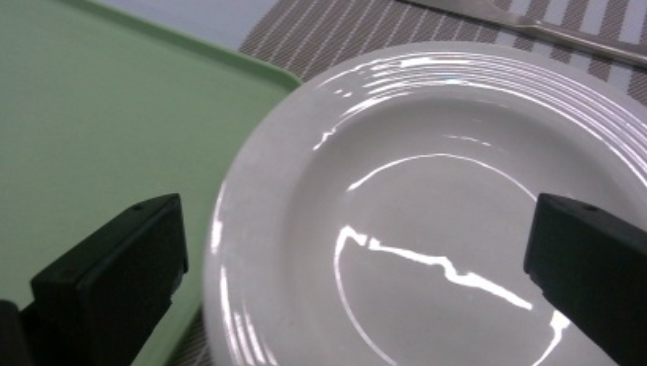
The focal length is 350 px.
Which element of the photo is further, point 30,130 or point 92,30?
point 92,30

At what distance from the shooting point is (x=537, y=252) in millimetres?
86

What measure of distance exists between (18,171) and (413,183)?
0.23m

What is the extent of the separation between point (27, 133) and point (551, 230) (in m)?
0.28

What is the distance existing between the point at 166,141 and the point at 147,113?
2.8 centimetres

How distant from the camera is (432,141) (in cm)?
18.1

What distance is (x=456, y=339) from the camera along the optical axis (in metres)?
0.15

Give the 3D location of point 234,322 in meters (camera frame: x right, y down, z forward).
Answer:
(-0.035, 0.055, 0.135)

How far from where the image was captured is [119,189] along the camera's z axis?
199mm

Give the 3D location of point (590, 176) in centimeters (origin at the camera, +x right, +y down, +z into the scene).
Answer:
(12.3, -0.3, 15.7)

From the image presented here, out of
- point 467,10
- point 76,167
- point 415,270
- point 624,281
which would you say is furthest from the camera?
point 467,10

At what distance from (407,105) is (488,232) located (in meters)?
0.07

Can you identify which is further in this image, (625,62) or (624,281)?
(625,62)

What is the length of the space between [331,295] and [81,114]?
0.20 meters

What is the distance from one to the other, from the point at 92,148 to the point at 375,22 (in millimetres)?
202

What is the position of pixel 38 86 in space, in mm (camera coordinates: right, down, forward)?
(-198, -67, 236)

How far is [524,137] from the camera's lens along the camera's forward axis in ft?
0.56

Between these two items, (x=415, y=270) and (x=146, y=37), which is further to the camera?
(x=146, y=37)

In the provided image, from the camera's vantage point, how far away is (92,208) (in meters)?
0.20

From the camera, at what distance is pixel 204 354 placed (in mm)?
159

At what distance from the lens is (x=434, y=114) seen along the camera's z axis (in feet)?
0.59

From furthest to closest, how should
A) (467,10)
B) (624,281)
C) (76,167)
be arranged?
(467,10) > (76,167) > (624,281)

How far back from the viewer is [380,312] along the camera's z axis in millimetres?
152
